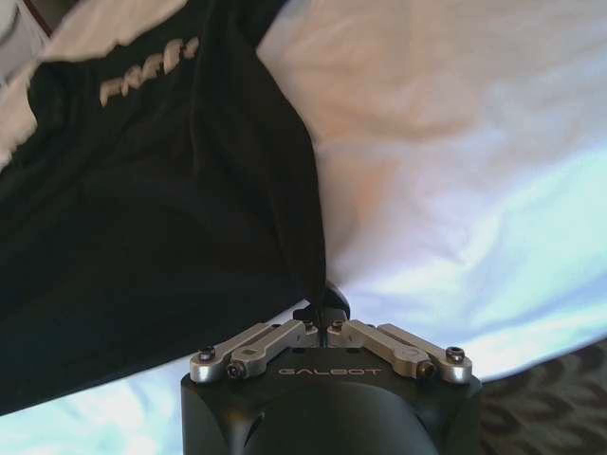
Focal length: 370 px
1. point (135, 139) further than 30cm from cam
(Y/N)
Y
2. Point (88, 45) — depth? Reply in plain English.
Its depth is about 86.8cm.
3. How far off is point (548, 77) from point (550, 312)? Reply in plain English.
Somewhere around 15.5cm.
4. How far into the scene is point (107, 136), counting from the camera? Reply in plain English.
44.8cm, roughly.
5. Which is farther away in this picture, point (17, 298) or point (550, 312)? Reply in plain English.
I think point (17, 298).
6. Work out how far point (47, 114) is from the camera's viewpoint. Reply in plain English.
The depth is 57.8cm.
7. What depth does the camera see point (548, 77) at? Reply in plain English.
Depth: 22.0cm.
